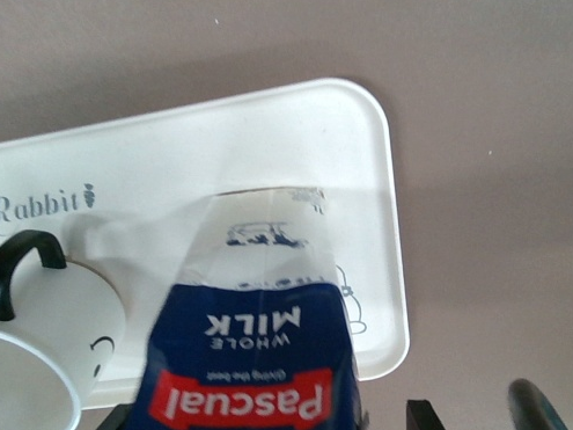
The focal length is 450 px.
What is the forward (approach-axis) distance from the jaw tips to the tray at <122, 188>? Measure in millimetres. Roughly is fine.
130
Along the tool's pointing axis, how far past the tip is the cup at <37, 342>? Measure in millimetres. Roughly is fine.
83
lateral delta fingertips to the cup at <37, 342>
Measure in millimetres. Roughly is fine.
left 135
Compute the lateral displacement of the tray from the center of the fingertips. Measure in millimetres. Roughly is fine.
left 103
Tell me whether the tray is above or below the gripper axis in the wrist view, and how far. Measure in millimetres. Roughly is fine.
up 81
